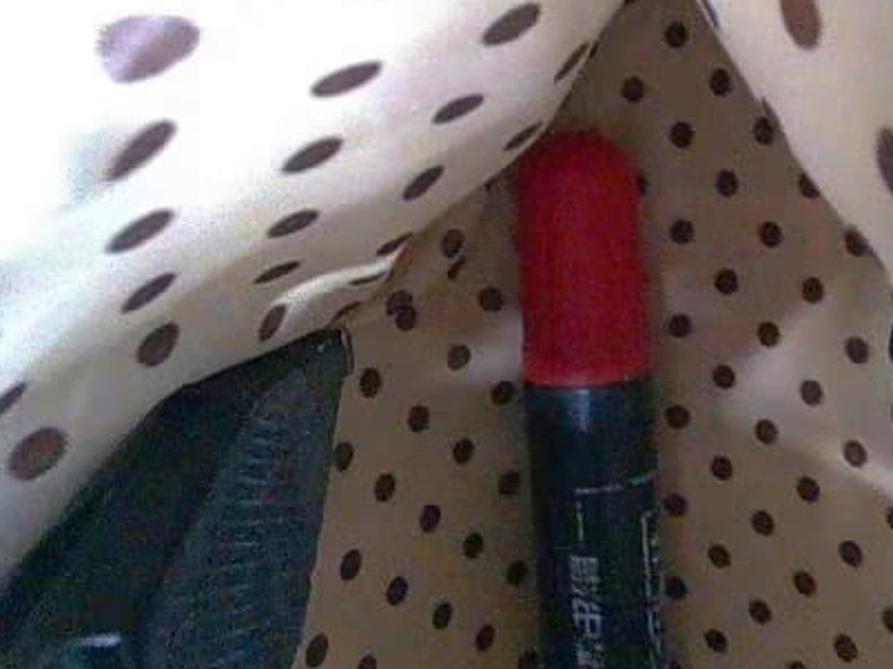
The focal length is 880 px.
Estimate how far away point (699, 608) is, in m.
0.137
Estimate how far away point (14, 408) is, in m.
0.062
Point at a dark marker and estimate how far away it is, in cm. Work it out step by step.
Position in the image: (590, 475)
Opposite edges: (531, 472), (655, 466)
Size in the image = sqrt((655 - 531)**2 + (472 - 466)**2) = 124 px
Actual size ~ 1.7 cm
Distance from the camera = focal length * actual size / size in the image = 880 * 1.7 / 124 = 12.1 cm
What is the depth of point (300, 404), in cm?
8.1
